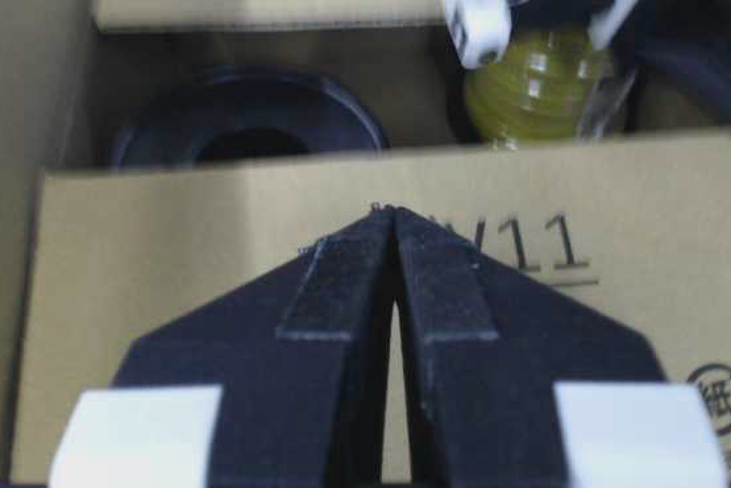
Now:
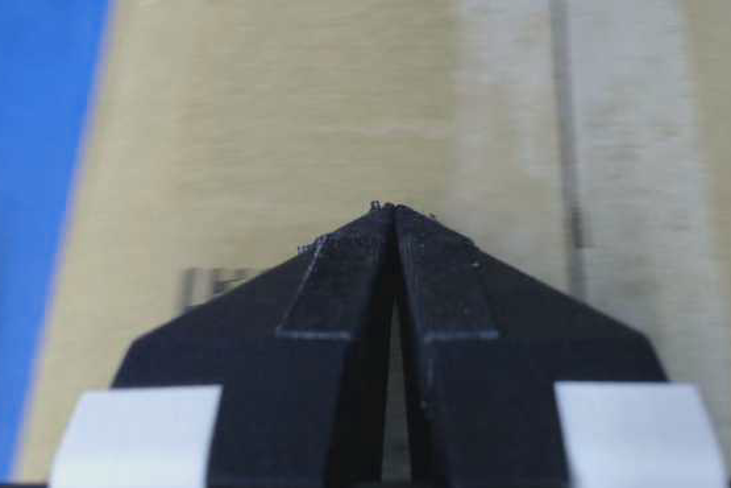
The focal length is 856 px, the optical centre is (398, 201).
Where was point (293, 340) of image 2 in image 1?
on the gripper
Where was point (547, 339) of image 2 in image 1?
on the gripper
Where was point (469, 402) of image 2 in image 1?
on the gripper
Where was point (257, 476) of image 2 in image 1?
on the gripper
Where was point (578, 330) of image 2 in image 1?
on the gripper
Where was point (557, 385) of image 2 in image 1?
on the gripper
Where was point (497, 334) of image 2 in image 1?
on the gripper
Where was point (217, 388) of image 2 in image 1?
on the gripper
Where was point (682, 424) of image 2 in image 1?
on the gripper
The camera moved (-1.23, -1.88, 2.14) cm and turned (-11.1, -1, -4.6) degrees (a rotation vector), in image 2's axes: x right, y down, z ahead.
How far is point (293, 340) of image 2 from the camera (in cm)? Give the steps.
In image 1: it moves with the camera, so can't triangulate
Depth ≈ 9.6 cm
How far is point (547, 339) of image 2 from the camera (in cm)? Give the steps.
In image 1: it moves with the camera, so can't triangulate
Depth ≈ 9.6 cm
